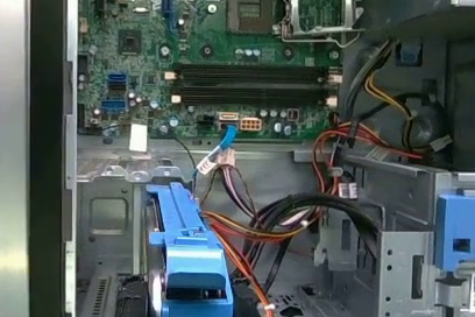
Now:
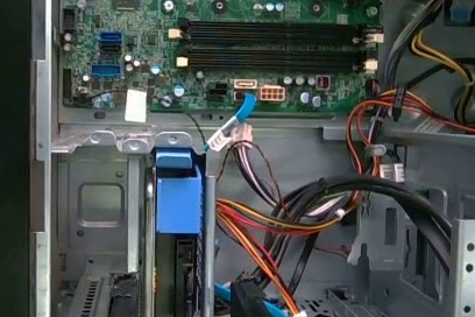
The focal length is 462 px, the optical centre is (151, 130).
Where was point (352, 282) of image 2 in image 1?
[320, 281]
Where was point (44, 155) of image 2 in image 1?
[72, 185]
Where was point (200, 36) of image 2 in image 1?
[191, 77]
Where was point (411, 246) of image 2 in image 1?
[362, 250]
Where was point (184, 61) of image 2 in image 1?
[178, 98]
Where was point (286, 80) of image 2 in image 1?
[263, 113]
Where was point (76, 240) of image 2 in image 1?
[88, 245]
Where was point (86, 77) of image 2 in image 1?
[97, 111]
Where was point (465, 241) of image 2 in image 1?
[386, 248]
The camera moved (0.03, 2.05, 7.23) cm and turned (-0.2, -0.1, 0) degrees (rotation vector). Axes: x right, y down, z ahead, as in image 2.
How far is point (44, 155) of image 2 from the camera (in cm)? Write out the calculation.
In image 1: (72, 185)
Lens distortion: small
Corrected for the turn = (72, 185) rotated by (0.2, 0.1, 0) degrees = (73, 183)
Parallax in x = 73 - 44 = 29 px
Pixels from centre = 73 - 151 = -78 px
Depth = (focal length × move right - pixels from centre × move ahead) / parallax = (462 × 0.03 - (-78) × 7.23) / 29 = (13.86 - (-563.94)) / 29 = 577.8 / 29 = 19.9 cm
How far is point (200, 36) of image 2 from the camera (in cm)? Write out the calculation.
In image 1: (191, 77)
Lens distortion: small
Corrected for the turn = (191, 77) rotated by (0.2, 0.1, 0) degrees = (192, 75)
Parallax in y = 75 - 36 = 39 px
Pixels from centre = 75 - 130 = -55 px
Depth = (focal length × move down - pixels from centre × move ahead) / parallax = (462 × 2.05 - (-55) × 7.23) / 39 = (947.1 - (-397.65)) / 39 = 1344.75 / 39 = 34.5 cm
